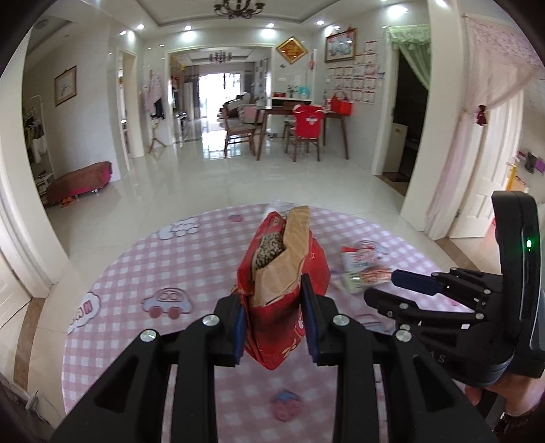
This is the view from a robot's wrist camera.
please estimate depth for the pink checked cloth at (136, 273)
24.3 centimetres
Relative to point (434, 183), how far back does point (117, 128) sit?
79.3 centimetres
So how far away from us is point (415, 315) in this picture?
10.8 centimetres
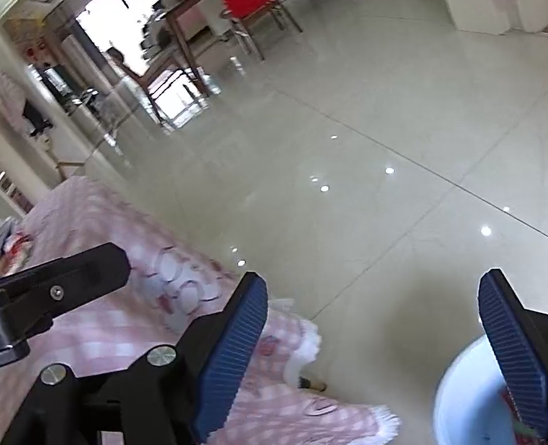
please estimate depth for point (348, 270)
106.4 centimetres
Relative to point (429, 131), how far back does point (145, 43) sit?
376.0 centimetres
So how far away from us is point (95, 8) in this picture?
461.9 centimetres
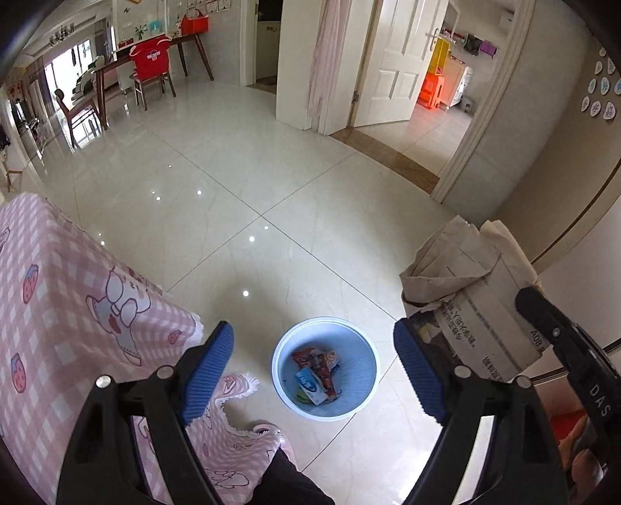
please estimate depth for point (411, 152)
152.9 centimetres
Relative to the tile floor at (241, 175), how far back does point (252, 60) sit?
62.3 centimetres
So how far away from us is the blue trash bin at (359, 396) in this picture?
50.1 centimetres
